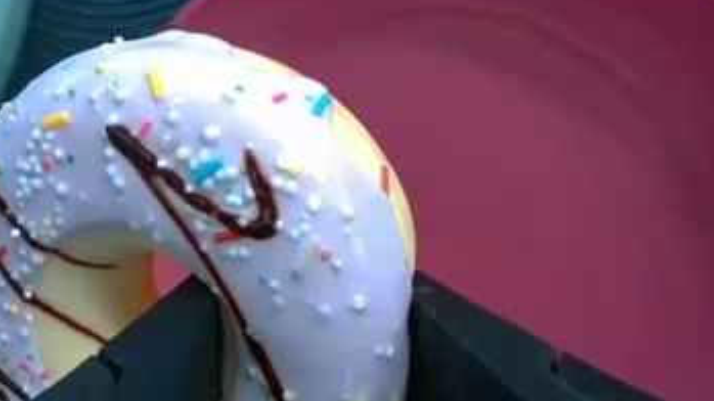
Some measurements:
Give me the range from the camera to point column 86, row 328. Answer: about 10.3cm
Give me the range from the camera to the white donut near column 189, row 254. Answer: about 8.9cm
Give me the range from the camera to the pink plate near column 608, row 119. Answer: about 18.2cm
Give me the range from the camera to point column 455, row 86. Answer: about 19.7cm
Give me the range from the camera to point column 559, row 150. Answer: about 18.6cm
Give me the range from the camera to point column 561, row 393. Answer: about 6.9cm
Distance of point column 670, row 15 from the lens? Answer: about 16.8cm
